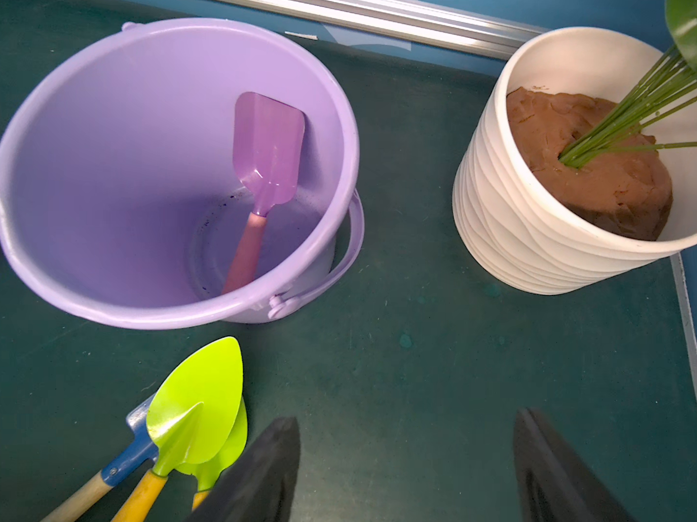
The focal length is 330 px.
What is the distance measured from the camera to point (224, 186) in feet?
1.29

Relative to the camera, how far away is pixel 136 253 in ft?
1.00

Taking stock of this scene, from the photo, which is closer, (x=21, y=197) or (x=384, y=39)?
(x=21, y=197)

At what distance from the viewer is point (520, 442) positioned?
92 mm

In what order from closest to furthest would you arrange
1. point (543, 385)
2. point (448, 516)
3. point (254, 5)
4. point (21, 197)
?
point (21, 197) → point (448, 516) → point (543, 385) → point (254, 5)

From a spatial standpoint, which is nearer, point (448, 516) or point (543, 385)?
point (448, 516)

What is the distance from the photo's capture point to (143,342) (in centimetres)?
36.4

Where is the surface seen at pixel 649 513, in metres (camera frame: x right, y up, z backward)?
(0.301, -0.237, -0.295)

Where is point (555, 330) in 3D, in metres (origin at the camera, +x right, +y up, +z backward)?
(0.242, -0.075, -0.354)

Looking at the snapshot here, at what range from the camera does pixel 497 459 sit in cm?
31.7

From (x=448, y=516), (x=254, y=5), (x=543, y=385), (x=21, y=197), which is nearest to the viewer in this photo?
(x=21, y=197)

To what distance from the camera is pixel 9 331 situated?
37.1 cm

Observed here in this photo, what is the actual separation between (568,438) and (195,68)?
47.6 centimetres

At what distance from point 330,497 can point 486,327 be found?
8.79 inches

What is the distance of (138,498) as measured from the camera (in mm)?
290

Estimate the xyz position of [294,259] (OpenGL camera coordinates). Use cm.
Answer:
(-3.0, 0.2, -19.7)

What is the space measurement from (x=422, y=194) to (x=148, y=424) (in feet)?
1.17

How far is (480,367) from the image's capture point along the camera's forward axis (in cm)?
34.4

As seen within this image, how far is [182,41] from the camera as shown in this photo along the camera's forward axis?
260mm

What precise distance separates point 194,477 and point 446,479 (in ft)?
0.77

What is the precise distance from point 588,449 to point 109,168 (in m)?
0.50

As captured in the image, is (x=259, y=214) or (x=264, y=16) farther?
(x=264, y=16)

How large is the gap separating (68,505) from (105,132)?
290 mm
